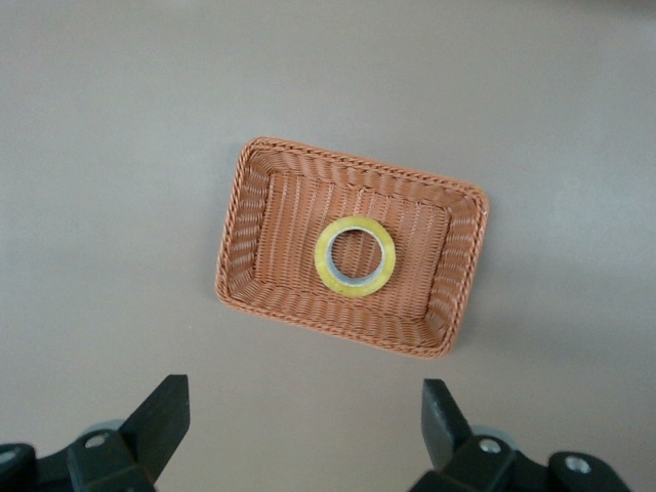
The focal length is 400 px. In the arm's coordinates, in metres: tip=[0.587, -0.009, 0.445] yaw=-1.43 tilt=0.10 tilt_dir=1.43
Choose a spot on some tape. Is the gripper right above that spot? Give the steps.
Tape: at (363, 286)
Spot straight below the gripper: (354, 273)
Error right in the picture ≈ 0.015 m
Error up in the picture ≈ -0.011 m
Picture right, in the arm's axes = (cos(yaw), sin(yaw)) = (cos(-1.43), sin(-1.43)) = (0.140, -0.990)
Picture up, in the arm's axes = (-sin(yaw), cos(yaw)) = (0.990, 0.140)
Move = error right * picture right + error up * picture up = 0.015 * (0.140, -0.990) + (-0.011) * (0.990, 0.140) = (-0.009, -0.016) m
Goal = tip + move = (0.587, -0.009) + (-0.009, -0.016) = (0.578, -0.025) m
Length of the move = sqrt((-0.009)^2 + (-0.016)^2) = 0.018 m
Lined up (within 0.02 m)? 0.018 < 0.02, so yes
